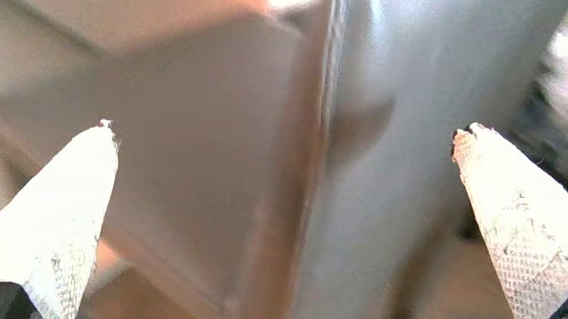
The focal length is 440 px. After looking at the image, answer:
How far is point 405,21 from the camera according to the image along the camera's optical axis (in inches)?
6.08

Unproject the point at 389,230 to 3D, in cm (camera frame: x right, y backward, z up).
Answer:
(6.8, -28.8, -4.6)

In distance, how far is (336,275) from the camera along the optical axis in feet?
0.821

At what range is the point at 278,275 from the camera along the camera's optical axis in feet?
0.714

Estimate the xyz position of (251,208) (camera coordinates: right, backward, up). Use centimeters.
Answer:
(-2.7, -36.6, -4.1)

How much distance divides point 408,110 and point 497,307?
0.985 m

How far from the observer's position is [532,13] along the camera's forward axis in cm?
28.5

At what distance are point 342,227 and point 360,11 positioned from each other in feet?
0.368

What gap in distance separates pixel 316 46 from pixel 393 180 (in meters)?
0.113

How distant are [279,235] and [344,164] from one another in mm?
50

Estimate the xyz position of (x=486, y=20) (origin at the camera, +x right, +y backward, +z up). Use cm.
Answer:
(9.7, -21.9, 6.7)

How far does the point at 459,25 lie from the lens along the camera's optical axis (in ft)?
0.639

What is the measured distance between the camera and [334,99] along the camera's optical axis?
0.154 m

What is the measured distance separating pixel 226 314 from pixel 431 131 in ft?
0.563

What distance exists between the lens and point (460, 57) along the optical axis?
21.6 cm

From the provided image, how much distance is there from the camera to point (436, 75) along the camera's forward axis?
204 millimetres

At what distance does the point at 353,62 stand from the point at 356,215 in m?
0.098

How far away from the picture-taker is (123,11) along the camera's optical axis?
1306mm
